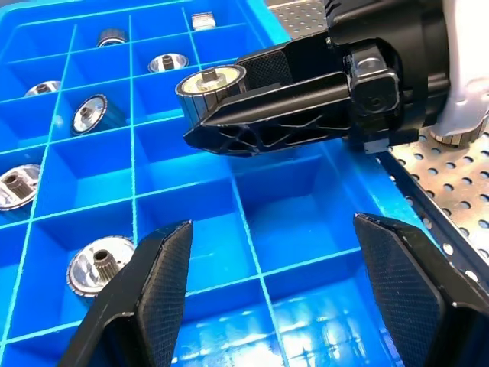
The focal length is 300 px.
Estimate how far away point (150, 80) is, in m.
0.225
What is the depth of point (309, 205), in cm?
19.0
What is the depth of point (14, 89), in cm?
23.9
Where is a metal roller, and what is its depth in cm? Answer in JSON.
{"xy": [201, 91], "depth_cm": 12.9}
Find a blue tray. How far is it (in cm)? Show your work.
Location: (280, 296)
Endpoints: (40, 183), (392, 183)
Span in the image = 392 - 40 = 352 px
Actual span: about 18.3 cm
Depth = focal length * actual span / span in the image = 300 * 18.3 / 352 = 15.6 cm
